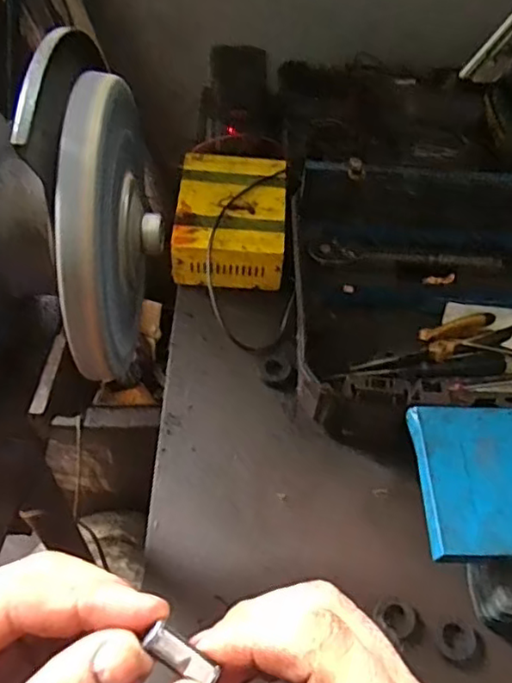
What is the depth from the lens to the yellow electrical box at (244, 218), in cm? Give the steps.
Opposite edges: (228, 155), (228, 288)
Actual size across the view ≈ 17.4 cm
Size in pixels = 288 - 155 = 133 px
Focal length ≈ 620 px
Distance = focal length × actual size / size in pixels = 620 × 17.4 / 133 = 81.1 cm
